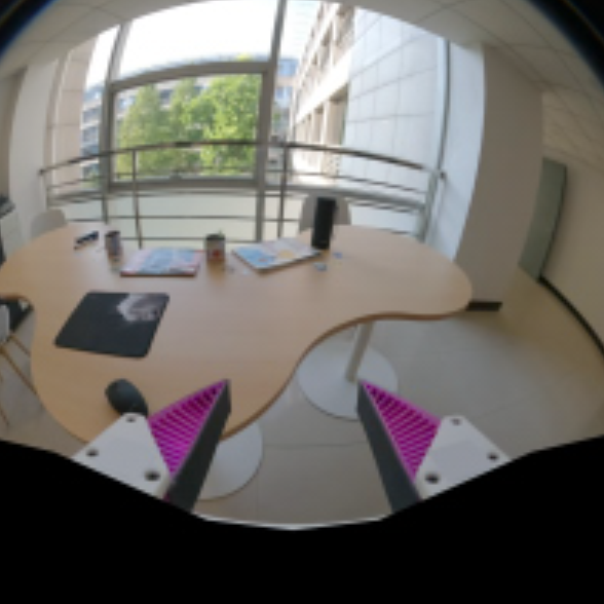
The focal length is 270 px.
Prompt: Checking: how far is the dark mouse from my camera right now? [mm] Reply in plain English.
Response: 367 mm or so.

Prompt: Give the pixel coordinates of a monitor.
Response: I don't see a monitor.

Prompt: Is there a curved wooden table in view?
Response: yes

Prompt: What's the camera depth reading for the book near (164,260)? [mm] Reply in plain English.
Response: I'd say 846 mm.

